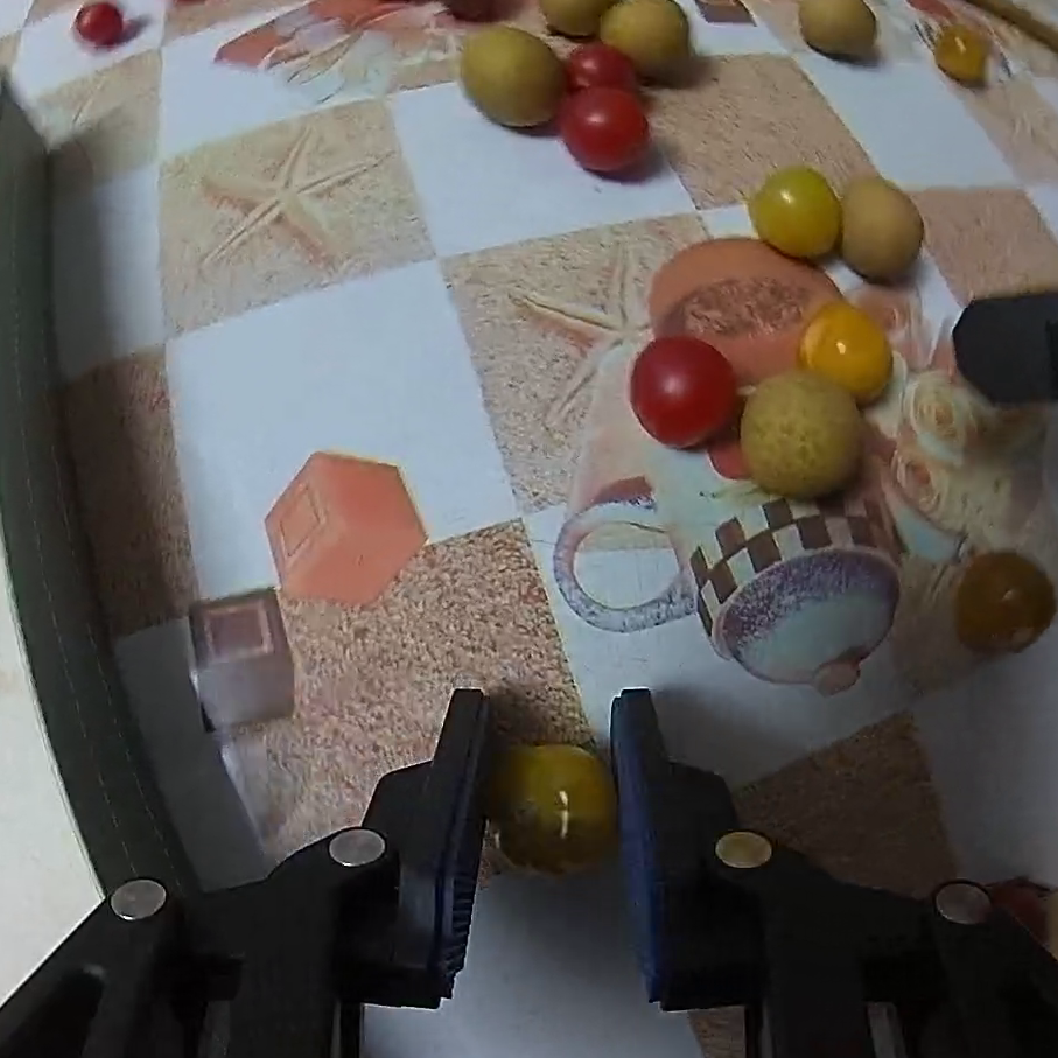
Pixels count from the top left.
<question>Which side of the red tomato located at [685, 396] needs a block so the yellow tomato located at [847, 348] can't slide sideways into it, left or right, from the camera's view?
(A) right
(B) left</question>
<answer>A</answer>
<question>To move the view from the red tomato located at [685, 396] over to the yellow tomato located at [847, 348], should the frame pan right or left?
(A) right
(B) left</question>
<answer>A</answer>
